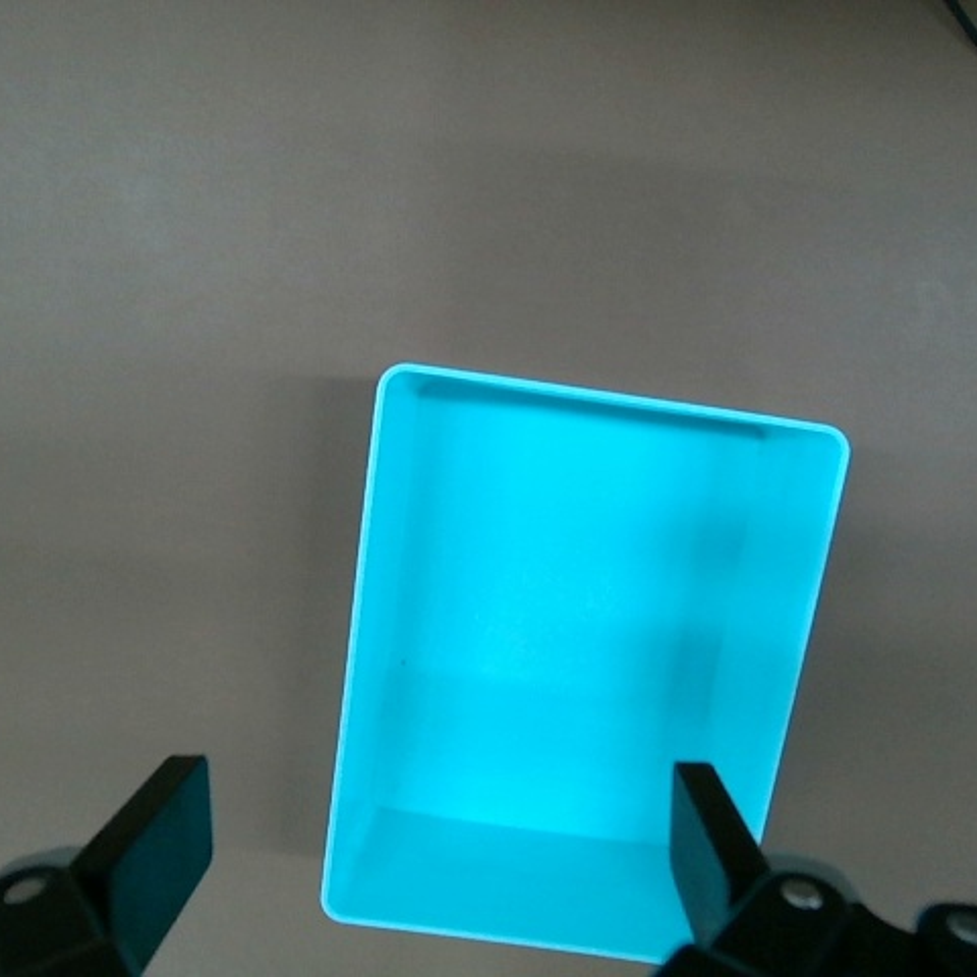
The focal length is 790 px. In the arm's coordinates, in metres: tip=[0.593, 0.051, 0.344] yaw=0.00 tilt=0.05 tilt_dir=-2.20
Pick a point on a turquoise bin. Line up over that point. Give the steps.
Turquoise bin: pixel (591, 564)
Where the gripper would land: (491, 505)
Offset right in the picture ≈ 0.062 m
Offset up in the picture ≈ -0.039 m
Picture right, in the arm's axes = (cos(yaw), sin(yaw)) = (cos(0.00), sin(0.00)) = (1.000, 0.000)
Picture up, in the arm's axes = (-sin(yaw), cos(yaw)) = (0.000, 1.000)
Move = offset right * picture right + offset up * picture up = 0.062 * (1.000, 0.000) + (-0.039) * (0.000, 1.000) = (0.062, -0.039) m
Goal = tip + move = (0.593, 0.051) + (0.062, -0.039) = (0.655, 0.012) m
Length of the move = sqrt(0.062^2 + (-0.039)^2) = 0.073 m
Lined up already (within 0.02 m)? 0.073 >= 0.02, so no
